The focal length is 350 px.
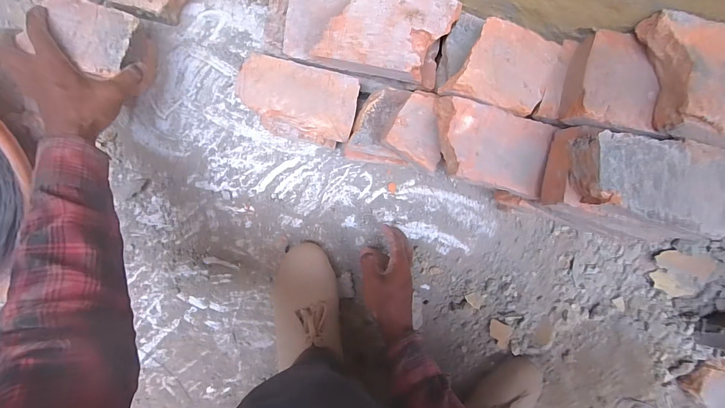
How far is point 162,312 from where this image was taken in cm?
56.6

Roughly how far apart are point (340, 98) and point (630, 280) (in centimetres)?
62.1

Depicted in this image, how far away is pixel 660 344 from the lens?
67.1 cm

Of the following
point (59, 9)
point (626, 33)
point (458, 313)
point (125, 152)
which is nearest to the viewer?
point (626, 33)

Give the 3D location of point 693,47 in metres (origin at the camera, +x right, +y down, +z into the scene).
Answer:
(0.290, -0.137, 0.308)

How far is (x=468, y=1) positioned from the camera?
411 millimetres

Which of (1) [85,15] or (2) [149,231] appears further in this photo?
(2) [149,231]

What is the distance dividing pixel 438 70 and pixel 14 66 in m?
0.498

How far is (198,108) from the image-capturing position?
53.6 centimetres

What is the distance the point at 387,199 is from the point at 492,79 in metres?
0.254

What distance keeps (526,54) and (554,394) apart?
62.4 centimetres

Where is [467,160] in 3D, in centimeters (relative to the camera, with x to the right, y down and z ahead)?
(12.0, -5.0, 40.0)

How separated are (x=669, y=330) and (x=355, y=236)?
2.016 feet

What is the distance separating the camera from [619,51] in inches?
14.01

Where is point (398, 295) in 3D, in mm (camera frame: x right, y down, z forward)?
(60, 153, 585)

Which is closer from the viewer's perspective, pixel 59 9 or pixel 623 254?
pixel 59 9

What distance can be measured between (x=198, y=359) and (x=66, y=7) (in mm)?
522

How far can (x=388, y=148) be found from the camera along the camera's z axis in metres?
0.471

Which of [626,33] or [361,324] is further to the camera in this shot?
[361,324]

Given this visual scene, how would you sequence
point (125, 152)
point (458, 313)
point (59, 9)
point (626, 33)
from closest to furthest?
point (626, 33) → point (59, 9) → point (125, 152) → point (458, 313)

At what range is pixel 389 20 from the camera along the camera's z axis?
0.404m

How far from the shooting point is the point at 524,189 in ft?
1.389

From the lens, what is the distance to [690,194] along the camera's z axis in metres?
0.340
